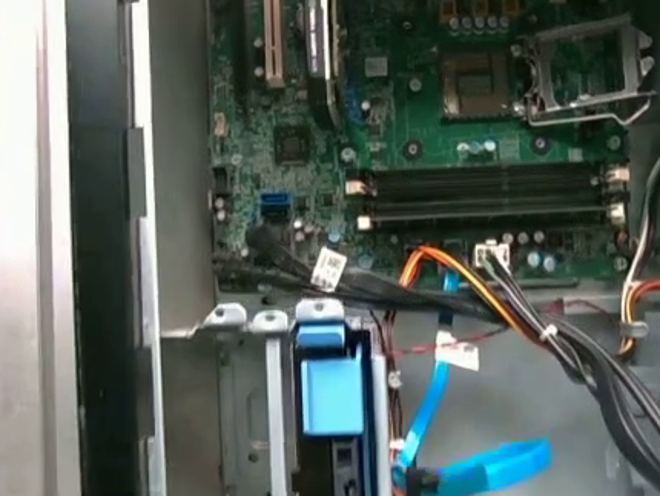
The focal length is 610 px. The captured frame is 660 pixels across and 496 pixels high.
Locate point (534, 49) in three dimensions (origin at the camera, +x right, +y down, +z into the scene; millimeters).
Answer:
(120, -115, 357)

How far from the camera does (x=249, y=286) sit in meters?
0.364

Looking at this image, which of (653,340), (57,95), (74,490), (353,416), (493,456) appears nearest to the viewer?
(493,456)

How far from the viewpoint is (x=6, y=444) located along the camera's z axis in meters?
0.388

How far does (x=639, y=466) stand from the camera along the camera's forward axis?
0.234 m

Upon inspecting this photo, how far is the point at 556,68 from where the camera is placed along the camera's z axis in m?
0.355

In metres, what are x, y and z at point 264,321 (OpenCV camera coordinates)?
(-0.023, 0.027, 0.219)

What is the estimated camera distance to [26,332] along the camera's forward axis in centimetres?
39.5

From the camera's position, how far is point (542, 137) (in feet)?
1.171

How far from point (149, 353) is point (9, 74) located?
0.951 feet

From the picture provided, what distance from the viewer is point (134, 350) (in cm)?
20.9

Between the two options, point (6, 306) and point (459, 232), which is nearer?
point (459, 232)

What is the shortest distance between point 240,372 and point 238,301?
0.044 meters

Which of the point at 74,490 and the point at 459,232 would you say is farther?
the point at 74,490

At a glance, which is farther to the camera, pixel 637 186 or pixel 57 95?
pixel 57 95

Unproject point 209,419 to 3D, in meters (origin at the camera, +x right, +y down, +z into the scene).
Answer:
(-0.069, 0.098, 0.346)

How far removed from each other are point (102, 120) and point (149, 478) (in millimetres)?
123

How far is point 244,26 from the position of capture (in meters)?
0.378

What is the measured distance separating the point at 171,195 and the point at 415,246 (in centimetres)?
13.5

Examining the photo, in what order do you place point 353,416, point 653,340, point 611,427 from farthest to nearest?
point 653,340
point 611,427
point 353,416

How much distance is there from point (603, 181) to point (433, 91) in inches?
4.40

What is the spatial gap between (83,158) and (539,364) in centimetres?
27.6

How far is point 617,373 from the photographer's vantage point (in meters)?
0.272
